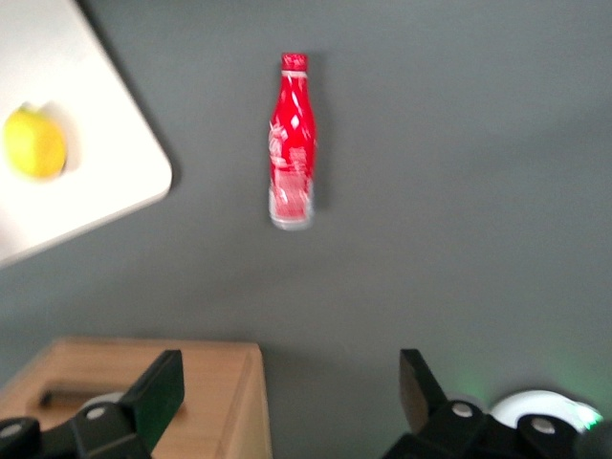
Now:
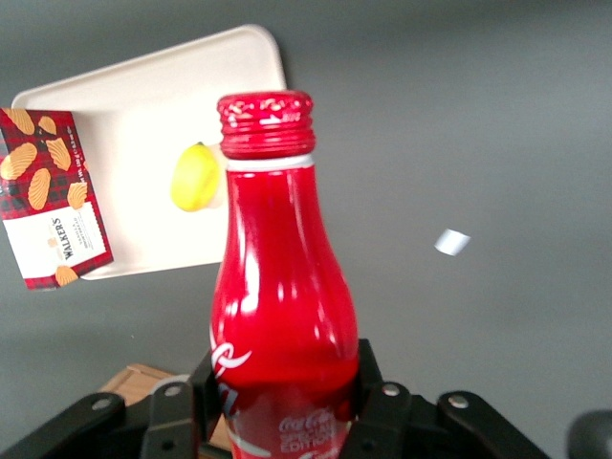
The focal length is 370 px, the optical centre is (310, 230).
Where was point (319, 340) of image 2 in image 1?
moved
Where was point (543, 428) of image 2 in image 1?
[438, 306]
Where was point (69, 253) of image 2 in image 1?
out of view
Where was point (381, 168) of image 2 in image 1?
[213, 96]
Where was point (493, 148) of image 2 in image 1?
[314, 49]
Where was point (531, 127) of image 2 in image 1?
[343, 18]
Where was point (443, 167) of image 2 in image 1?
[272, 80]
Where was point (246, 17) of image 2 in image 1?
out of view
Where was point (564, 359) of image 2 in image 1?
[439, 239]
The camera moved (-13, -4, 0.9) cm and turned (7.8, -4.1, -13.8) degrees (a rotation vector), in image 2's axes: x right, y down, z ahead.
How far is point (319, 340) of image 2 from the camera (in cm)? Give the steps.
In image 1: it moved, so can't triangulate
Depth by eye ≈ 10.8 cm
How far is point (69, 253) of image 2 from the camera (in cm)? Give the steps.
In image 1: out of view, so can't triangulate
Depth by eye ≈ 45.7 cm
